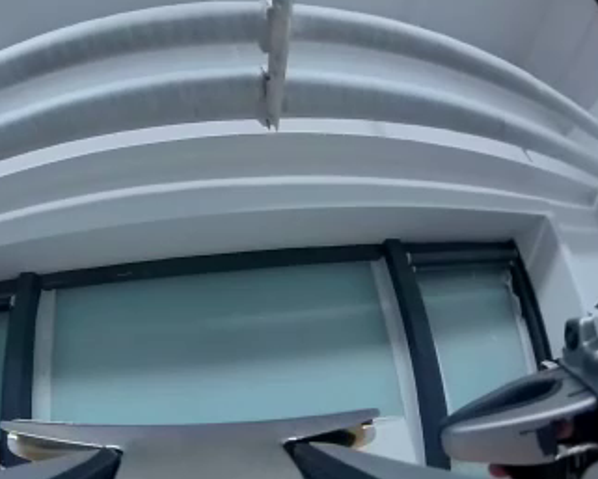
* **point (241,215) camera distance:** 95 centimeters
* **point (58,200) → point (434,347) length:** 164 centimeters
* **nearer of point (246,371) and point (434,347):** Point (246,371)
